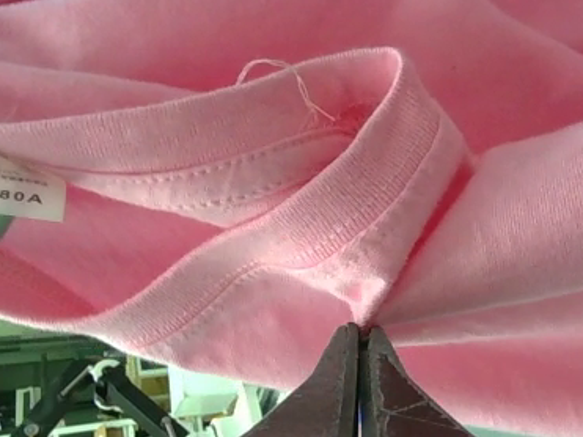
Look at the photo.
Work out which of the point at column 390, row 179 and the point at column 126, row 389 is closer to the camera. point at column 390, row 179
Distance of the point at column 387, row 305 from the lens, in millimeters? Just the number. 144
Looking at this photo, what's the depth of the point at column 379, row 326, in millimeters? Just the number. 144
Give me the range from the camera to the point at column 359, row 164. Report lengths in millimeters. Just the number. 130
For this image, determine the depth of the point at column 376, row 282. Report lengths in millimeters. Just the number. 139
